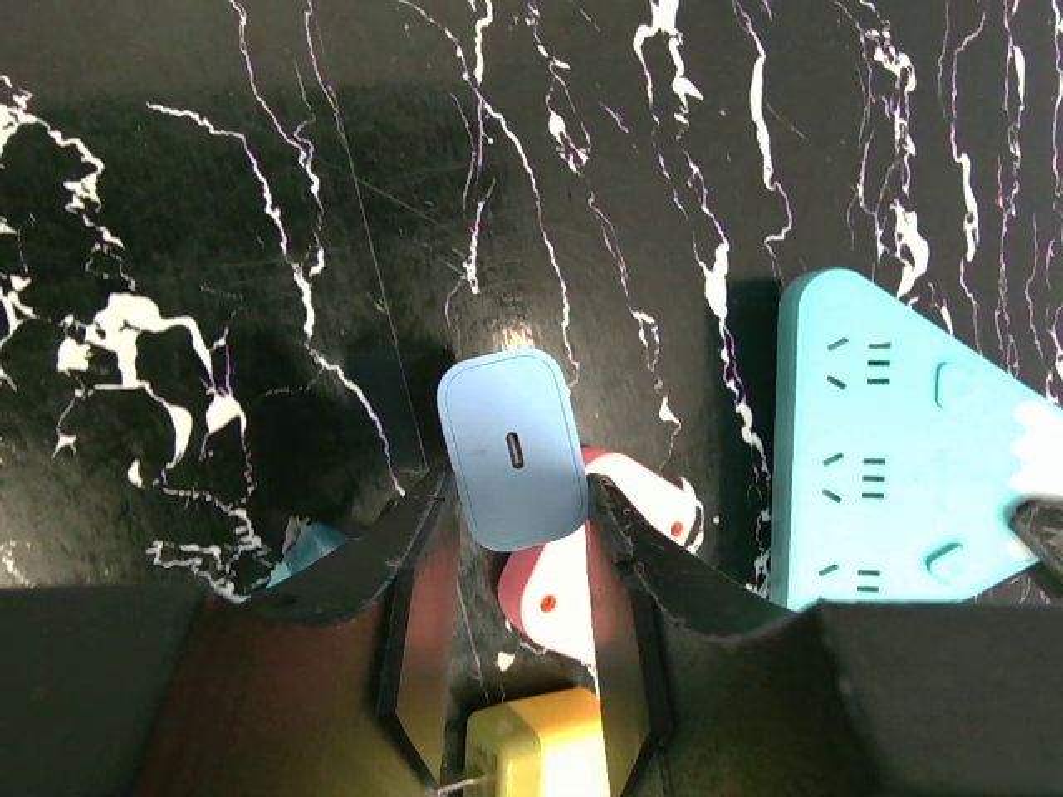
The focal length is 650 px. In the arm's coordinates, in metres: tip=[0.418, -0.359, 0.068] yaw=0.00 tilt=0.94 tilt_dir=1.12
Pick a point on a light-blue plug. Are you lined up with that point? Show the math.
Light-blue plug: at (512, 445)
Going straight down, the gripper lands at: (525, 488)
Offset right in the image ≈ -0.009 m
Offset up in the image ≈ 0.011 m
Image right, in the arm's axes = (cos(yaw), sin(yaw)) = (cos(0.00), sin(0.00)) = (1.000, 0.000)
Image up, in the arm's axes = (-sin(yaw), cos(yaw)) = (0.000, 1.000)
Move = offset right · image right + offset up · image up = -0.009 · (1.000, 0.000) + 0.011 · (0.000, 1.000) = (-0.009, 0.011) m
New position = tip + move = (0.418, -0.359) + (-0.009, 0.011) = (0.409, -0.348) m
Length of the move = √((-0.009)² + 0.011²) = 0.014 m
Lined up (within 0.02 m)? 0.014 < 0.02, so yes
